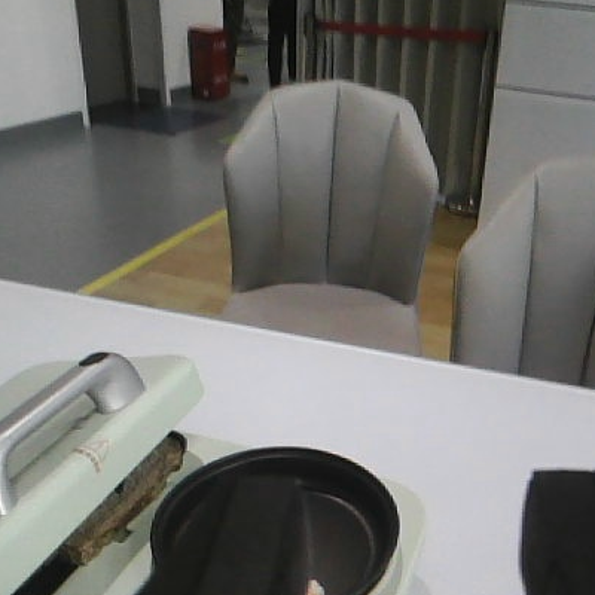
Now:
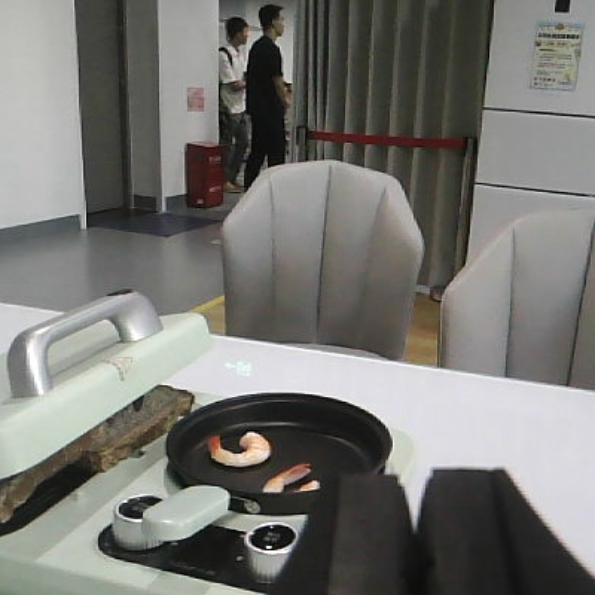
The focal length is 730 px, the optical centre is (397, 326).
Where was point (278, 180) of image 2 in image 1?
[282, 106]
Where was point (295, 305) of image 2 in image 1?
[303, 245]
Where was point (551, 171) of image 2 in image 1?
[577, 76]
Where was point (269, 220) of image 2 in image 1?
[274, 152]
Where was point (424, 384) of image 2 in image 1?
[436, 387]
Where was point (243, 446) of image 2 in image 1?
hidden
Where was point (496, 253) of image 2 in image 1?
[516, 208]
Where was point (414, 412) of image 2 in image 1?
[424, 428]
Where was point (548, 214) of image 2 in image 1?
[574, 163]
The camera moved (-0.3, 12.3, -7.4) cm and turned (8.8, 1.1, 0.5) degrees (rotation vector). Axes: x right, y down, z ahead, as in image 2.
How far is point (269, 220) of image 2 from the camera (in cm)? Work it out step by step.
Match in image 1: (274, 152)
Lens distortion: small
With the camera's turn undone = (274, 152) rotated by (-8.8, -1.1, -0.5) degrees = (262, 268)
Shift in y = 268 − 220 = 48 px
Pixels from centre = 268 − 326 = -58 px
Depth = (focal length × move down − pixels from centre × move ahead) ÷ shift = (730 × 12.3 − (-58) × (-7.4)) ÷ 48 = (8979 − 429.2) ÷ 48 = 8549.8 ÷ 48 = 178.1 cm
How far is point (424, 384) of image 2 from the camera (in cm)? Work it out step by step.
Match in image 1: (436, 387)
Lens distortion: small
With the camera's turn undone = (436, 387) rotated by (-8.8, -1.1, -0.5) degrees = (424, 502)
Shift in y = 502 − 384 = 118 px
Pixels from centre = 502 − 326 = 176 px
Depth = (focal length × move down − pixels from centre × move ahead) ÷ shift = (730 × 12.3 − 176 × (-7.4)) ÷ 118 = (8979 − (-1302.4)) ÷ 118 = 10281.4 ÷ 118 = 87.1 cm
